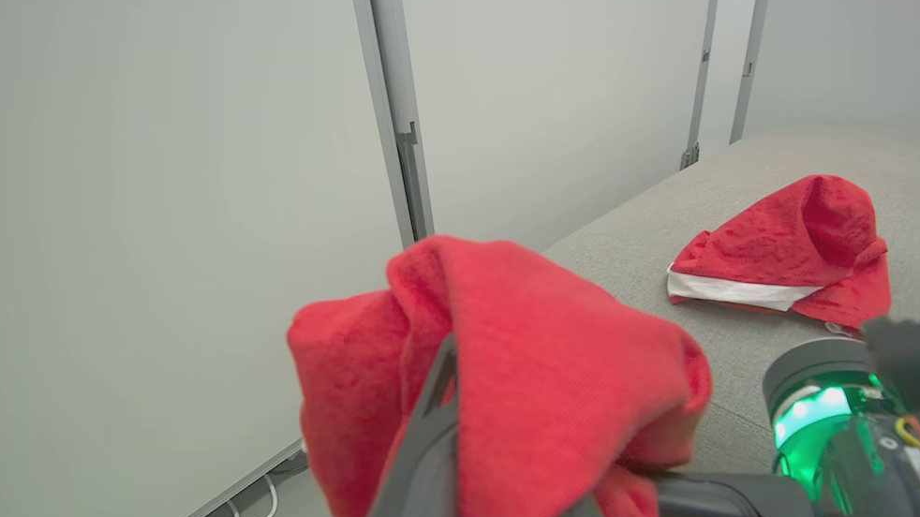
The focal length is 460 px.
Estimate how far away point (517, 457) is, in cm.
6.6
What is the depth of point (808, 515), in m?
0.104
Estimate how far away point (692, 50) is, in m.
1.225
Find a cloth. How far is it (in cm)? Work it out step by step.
Pixel: (795, 253)
Edges: (776, 309), (795, 182)
Span in the image = √((795 - 776)² + (309 - 182)²) = 128 px
Actual span ≈ 11.6 cm
Depth = focal length × actual span / span in the image = 460 × 11.6 / 128 = 41.7 cm
